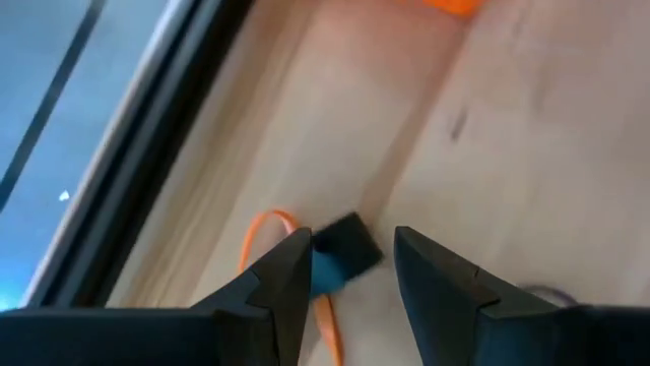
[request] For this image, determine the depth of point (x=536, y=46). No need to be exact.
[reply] 12 cm
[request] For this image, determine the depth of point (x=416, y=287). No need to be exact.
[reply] 9 cm
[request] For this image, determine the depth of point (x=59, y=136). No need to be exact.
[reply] 98 cm
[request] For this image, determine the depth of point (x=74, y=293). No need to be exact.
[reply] 14 cm
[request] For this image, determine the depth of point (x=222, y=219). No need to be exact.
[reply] 14 cm
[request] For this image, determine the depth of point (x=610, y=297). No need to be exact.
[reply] 11 cm
